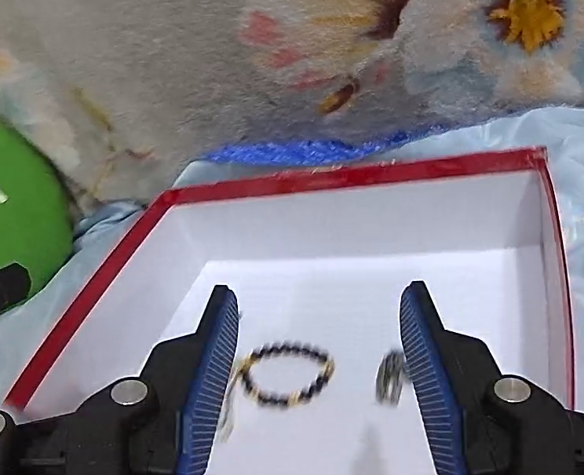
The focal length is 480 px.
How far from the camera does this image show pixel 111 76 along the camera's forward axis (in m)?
0.49

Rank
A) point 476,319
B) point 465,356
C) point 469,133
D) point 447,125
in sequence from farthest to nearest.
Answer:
point 447,125 → point 469,133 → point 476,319 → point 465,356

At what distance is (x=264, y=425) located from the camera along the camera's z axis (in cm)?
31.5

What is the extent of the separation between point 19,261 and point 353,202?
0.45m

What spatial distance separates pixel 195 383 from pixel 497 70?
1.308 feet

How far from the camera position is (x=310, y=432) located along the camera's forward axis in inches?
11.79

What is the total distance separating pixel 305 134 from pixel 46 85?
1.061ft

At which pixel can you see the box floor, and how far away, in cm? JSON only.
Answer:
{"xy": [362, 279], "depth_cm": 39.3}

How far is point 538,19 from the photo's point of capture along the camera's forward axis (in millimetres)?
333

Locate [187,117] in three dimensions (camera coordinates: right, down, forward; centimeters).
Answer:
(-11.7, -13.1, 52.0)

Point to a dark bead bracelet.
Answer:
[287,373]

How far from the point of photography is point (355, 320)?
362 millimetres

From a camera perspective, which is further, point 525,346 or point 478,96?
point 478,96

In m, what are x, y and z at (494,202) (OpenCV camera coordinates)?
(0.145, -0.023, 0.329)

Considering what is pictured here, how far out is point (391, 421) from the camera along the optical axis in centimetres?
28.5

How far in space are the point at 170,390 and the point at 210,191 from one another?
0.35 meters

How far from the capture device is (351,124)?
0.48 meters

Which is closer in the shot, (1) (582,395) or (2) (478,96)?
(1) (582,395)

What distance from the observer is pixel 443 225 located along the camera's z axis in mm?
359
